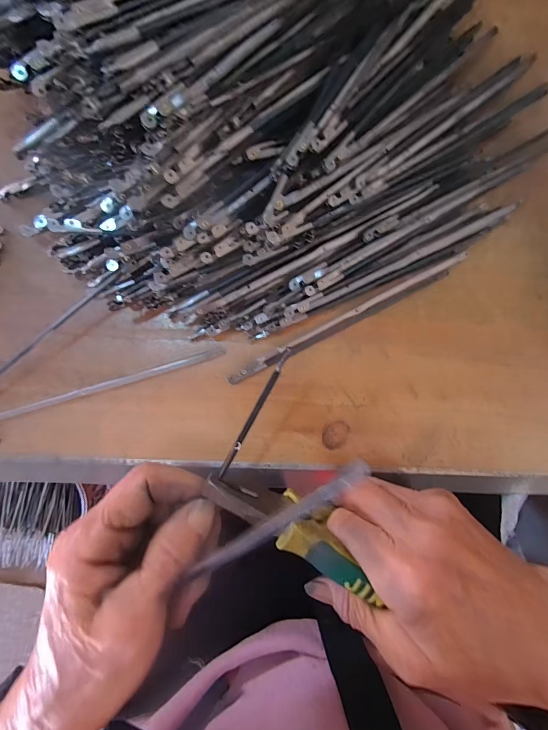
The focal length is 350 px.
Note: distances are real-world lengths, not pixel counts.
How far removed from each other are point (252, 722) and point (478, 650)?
178mm

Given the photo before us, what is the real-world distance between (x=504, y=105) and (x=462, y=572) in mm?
303

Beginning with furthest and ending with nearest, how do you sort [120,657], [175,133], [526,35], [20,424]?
[526,35], [20,424], [175,133], [120,657]

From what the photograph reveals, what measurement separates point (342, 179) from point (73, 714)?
28.4 cm

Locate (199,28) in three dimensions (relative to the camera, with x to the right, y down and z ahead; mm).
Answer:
(-36, -163, 172)

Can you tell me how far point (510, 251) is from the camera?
252mm

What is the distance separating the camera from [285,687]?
0.839 ft

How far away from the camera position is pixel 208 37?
17.4 cm

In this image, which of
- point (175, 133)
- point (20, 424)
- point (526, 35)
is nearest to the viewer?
point (175, 133)

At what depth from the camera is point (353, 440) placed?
24.7 centimetres

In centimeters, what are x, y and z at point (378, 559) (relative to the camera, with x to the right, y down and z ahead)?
(5.0, 9.2, 16.7)

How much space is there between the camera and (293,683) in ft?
0.844

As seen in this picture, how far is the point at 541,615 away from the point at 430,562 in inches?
2.57

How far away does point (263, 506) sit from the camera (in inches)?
7.35

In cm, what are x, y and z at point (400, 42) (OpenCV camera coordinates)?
(7.6, -19.5, 21.1)

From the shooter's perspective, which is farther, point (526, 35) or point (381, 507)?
point (526, 35)

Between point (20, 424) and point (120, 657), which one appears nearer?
point (120, 657)

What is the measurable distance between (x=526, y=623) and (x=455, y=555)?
0.045m

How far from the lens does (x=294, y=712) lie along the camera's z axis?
241 millimetres

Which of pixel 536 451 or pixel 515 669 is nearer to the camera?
pixel 515 669

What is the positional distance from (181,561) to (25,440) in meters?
0.141

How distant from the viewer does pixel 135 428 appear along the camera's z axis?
9.46 inches

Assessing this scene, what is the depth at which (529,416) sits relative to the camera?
10.08 inches
